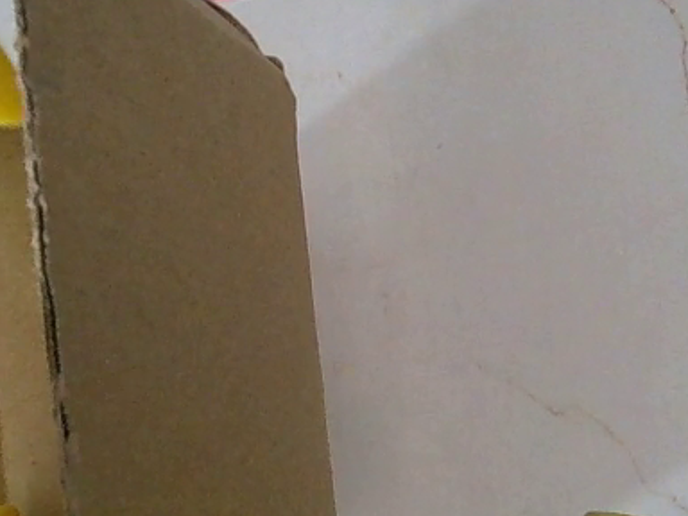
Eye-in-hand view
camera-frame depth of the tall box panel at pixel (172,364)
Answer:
The tall box panel at pixel (172,364) sits about 77 mm away.
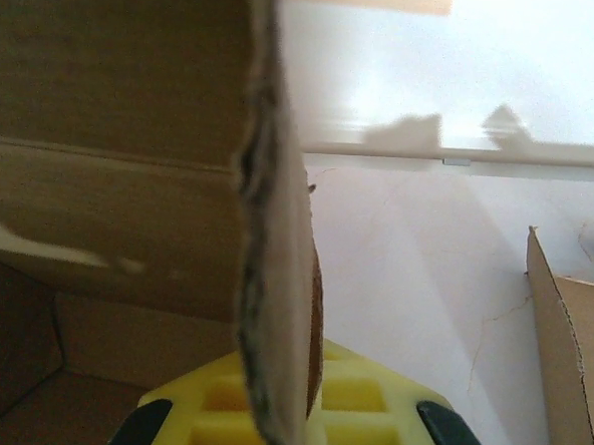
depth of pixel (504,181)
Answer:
Pixel (504,181) sits about 331 mm away.
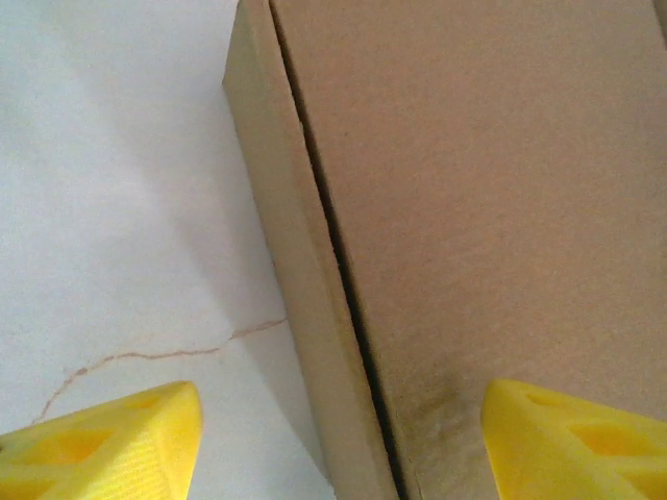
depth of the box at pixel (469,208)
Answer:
The box at pixel (469,208) sits about 104 mm away.
